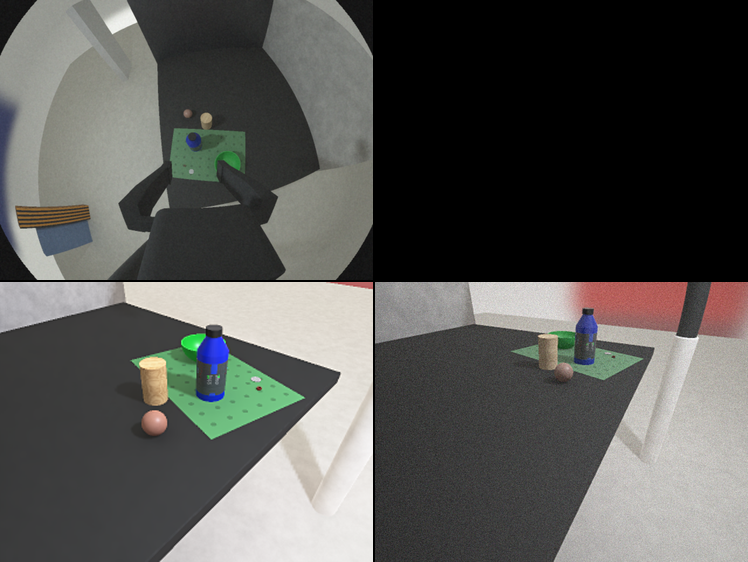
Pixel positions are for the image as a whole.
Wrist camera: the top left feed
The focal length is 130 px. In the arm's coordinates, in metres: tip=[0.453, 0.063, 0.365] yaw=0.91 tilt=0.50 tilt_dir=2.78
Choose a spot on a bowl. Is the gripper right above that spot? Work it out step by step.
Bowl: at (229, 158)
Spot straight below the gripper: (203, 173)
Offset right in the image ≈ 0.116 m
Offset up in the image ≈ 0.058 m
Image right, in the arm's axes = (cos(yaw), sin(yaw)) = (cos(0.91), sin(0.91)) = (0.614, 0.790)
Image up, in the arm's axes = (-sin(yaw), cos(yaw)) = (-0.790, 0.614)
Move = offset right × image right + offset up × image up = 0.116 × (0.614, 0.790) + 0.058 × (-0.790, 0.614) = (0.025, 0.127) m
Target = tip + move = (0.453, 0.063) + (0.025, 0.127) = (0.478, 0.190) m
Distance to move = √(0.025² + 0.127²) = 0.129 m
Lined up (within 0.02 m)? 0.129 ≥ 0.02, so no
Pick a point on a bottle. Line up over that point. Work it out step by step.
Bottle: at (194, 142)
Spot straight below the gripper: (203, 173)
Offset right in the image ≈ -0.027 m
Offset up in the image ≈ 0.113 m
Image right, in the arm's axes = (cos(yaw), sin(yaw)) = (cos(0.91), sin(0.91)) = (0.614, 0.790)
Image up, in the arm's axes = (-sin(yaw), cos(yaw)) = (-0.790, 0.614)
Move = offset right × image right + offset up × image up = -0.027 × (0.614, 0.790) + 0.113 × (-0.790, 0.614) = (-0.106, 0.048) m
Target = tip + move = (0.453, 0.063) + (-0.106, 0.048) = (0.347, 0.111) m
Distance to move = √((-0.106)² + 0.048²) = 0.116 m
Lined up before moving (within 0.02 m)? 0.116 ≥ 0.02, so no
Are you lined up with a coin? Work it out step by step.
Coin: at (191, 171)
Spot straight below the gripper: (203, 173)
Offset right in the image ≈ -0.054 m
Offset up in the image ≈ 0.012 m
Image right, in the arm's axes = (cos(yaw), sin(yaw)) = (cos(0.91), sin(0.91)) = (0.614, 0.790)
Image up, in the arm's axes = (-sin(yaw), cos(yaw)) = (-0.790, 0.614)
Move = offset right × image right + offset up × image up = -0.054 × (0.614, 0.790) + 0.012 × (-0.790, 0.614) = (-0.043, -0.035) m
Target = tip + move = (0.453, 0.063) + (-0.043, -0.035) = (0.410, 0.028) m
Distance to move = √((-0.043)² + (-0.035)²) = 0.055 m
Lined up (within 0.02 m)? 0.055 ≥ 0.02, so no
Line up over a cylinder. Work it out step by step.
Cylinder: at (206, 121)
Spot straight below the gripper: (203, 173)
Offset right in the image ≈ 0.024 m
Offset up in the image ≈ 0.212 m
Image right, in the arm's axes = (cos(yaw), sin(yaw)) = (cos(0.91), sin(0.91)) = (0.614, 0.790)
Image up, in the arm's axes = (-sin(yaw), cos(yaw)) = (-0.790, 0.614)
Move = offset right × image right + offset up × image up = 0.024 × (0.614, 0.790) + 0.212 × (-0.790, 0.614) = (-0.153, 0.149) m
Target = tip + move = (0.453, 0.063) + (-0.153, 0.149) = (0.300, 0.212) m
Distance to move = √((-0.153)² + 0.149²) = 0.214 m
Lined up before moving (within 0.02 m)? 0.214 ≥ 0.02, so no
